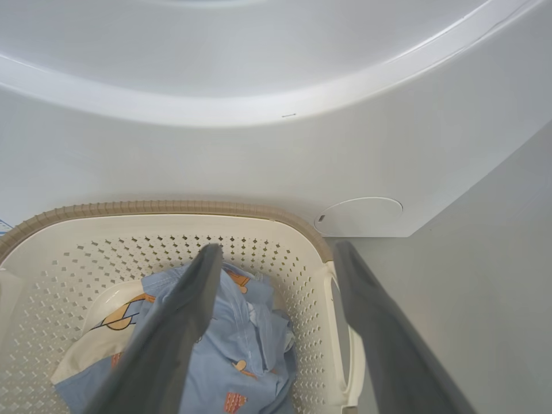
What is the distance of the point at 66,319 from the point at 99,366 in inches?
2.26

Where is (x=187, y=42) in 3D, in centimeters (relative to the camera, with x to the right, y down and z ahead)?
(-5.1, -9.5, 16.2)

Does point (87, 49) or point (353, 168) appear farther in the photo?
point (353, 168)

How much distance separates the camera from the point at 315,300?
26.2 cm

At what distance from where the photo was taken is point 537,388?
1.069ft

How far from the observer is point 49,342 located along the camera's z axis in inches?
10.32

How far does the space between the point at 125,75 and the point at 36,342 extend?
0.245 metres

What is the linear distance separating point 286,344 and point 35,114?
273 millimetres

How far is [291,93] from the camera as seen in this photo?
0.620 feet

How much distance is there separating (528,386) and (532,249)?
20.8cm

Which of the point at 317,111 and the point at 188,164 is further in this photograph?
the point at 188,164

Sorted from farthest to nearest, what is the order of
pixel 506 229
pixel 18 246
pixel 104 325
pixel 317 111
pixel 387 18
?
pixel 506 229, pixel 104 325, pixel 18 246, pixel 317 111, pixel 387 18

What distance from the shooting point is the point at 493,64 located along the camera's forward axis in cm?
15.9

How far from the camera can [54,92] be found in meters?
0.174

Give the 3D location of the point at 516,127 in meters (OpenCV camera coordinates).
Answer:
(0.186, -0.061, 0.206)

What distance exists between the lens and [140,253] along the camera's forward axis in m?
0.301

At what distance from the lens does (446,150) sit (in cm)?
22.8

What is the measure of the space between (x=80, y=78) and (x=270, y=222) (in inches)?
6.95

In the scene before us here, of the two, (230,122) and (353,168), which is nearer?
(230,122)

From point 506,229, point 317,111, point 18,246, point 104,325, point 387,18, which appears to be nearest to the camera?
point 387,18

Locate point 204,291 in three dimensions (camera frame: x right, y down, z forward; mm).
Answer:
(-21, 26, 86)

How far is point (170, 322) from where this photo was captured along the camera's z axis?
0.243ft

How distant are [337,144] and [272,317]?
0.173 meters
